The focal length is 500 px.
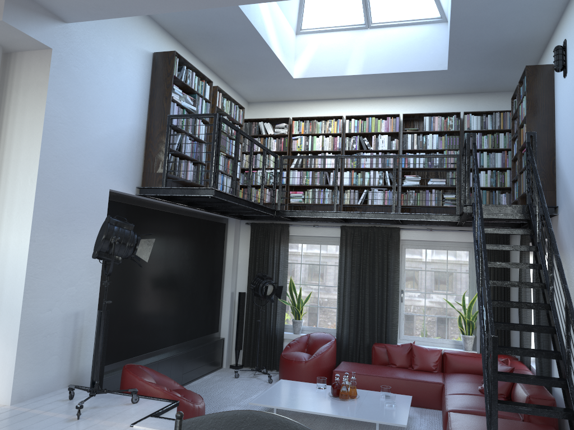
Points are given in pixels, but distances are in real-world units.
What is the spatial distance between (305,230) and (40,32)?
16.7 ft

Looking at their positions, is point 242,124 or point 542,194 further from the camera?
point 242,124

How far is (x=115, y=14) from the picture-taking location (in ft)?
14.2

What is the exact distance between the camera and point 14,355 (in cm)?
403

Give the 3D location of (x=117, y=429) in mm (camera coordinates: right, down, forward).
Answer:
(-1225, 1693, 3588)

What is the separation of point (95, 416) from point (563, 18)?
19.1 ft

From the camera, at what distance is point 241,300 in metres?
8.14

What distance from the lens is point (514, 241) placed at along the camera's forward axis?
7309 mm

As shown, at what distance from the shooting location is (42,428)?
3519mm

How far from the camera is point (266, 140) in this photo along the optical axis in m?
8.36

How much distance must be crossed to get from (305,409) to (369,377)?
1626mm

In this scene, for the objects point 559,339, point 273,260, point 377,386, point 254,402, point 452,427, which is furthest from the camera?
point 273,260

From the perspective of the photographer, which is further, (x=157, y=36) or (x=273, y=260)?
(x=273, y=260)

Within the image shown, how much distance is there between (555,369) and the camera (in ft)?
17.5

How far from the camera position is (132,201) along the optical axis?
5.71 meters

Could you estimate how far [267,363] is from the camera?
26.2ft

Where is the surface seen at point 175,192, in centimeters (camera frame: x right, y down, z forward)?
(-123, -3, 547)

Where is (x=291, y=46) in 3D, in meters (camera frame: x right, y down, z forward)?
(0.06, -2.22, 7.39)

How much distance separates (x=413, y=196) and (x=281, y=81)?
269 cm

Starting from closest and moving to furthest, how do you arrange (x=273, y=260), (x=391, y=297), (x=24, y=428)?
(x=24, y=428)
(x=391, y=297)
(x=273, y=260)

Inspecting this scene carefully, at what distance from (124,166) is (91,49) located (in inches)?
48.8

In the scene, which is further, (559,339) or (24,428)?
(559,339)

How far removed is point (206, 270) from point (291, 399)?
2.63 metres
